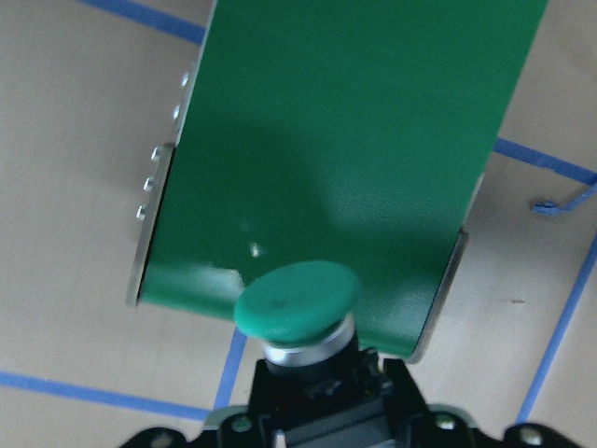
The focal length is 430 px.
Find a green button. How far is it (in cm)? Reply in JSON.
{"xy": [289, 307], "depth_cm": 14.1}
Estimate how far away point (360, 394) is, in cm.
13.3
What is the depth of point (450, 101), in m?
0.211
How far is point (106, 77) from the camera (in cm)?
25.4
